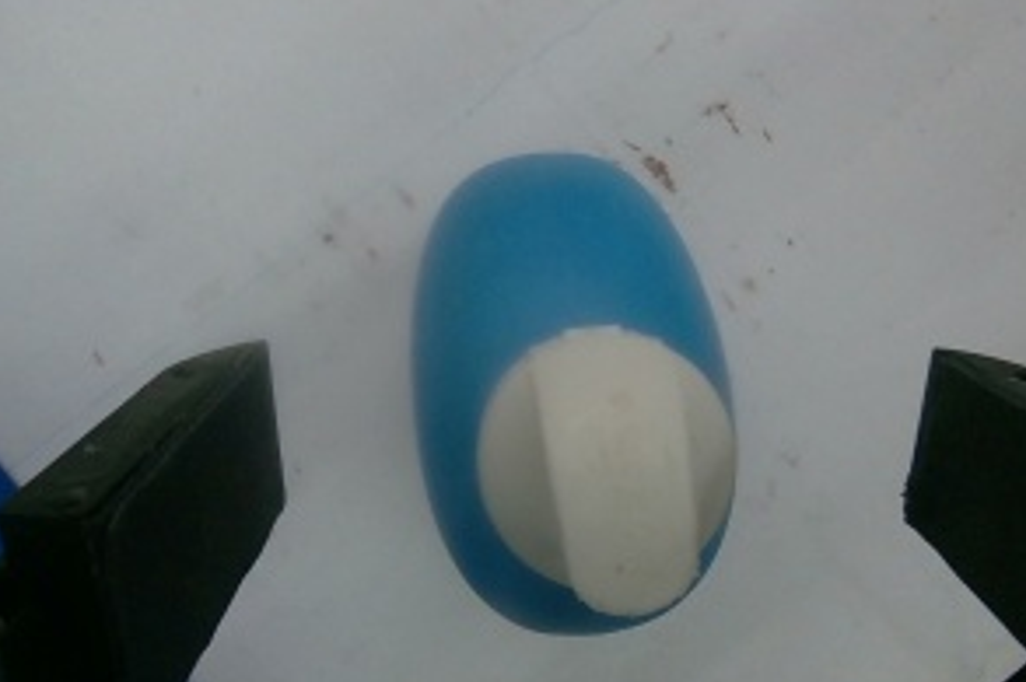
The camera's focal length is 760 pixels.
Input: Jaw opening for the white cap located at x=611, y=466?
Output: Maybe 1.2 in.
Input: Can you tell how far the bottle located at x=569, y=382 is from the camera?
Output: It's 3.6 in away.
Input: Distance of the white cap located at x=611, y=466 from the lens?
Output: I'd estimate 3.4 in.
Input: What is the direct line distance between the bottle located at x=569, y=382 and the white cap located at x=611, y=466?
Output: Somewhere around 0.5 in.
